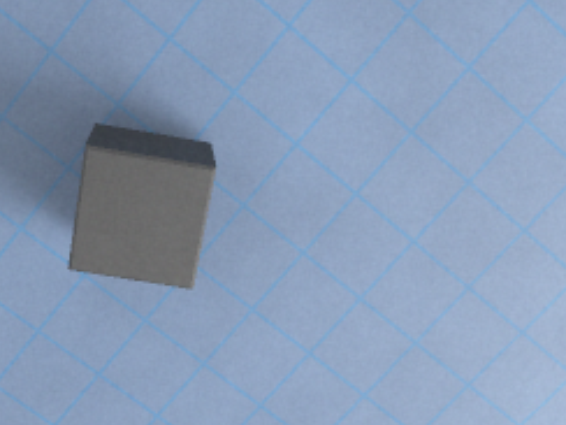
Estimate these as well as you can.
**Question:** depth of the cube at x=142, y=205
(in mm) Roughly is fine. Answer in a sentence.
**Answer:** The depth is 192mm.

**Question:** In three-dimensional space, how far apart are the spot at pixel x=418, y=175 and the cube at x=142, y=205? (in mm) Roughly is fine. Tell me briefly.
**Answer:** About 73mm apart.

**Question:** Find the distance between the spot at pixel x=15, y=256 and the spot at pixel x=121, y=347. (in mm) Roughly is fine. Answer in a sentence.
**Answer:** The distance is about 36mm.

**Question:** Camera-to-spot at pixel x=63, y=124 range? (in mm) Roughly is fine. Tell me briefly.
**Answer:** Approximately 213mm.

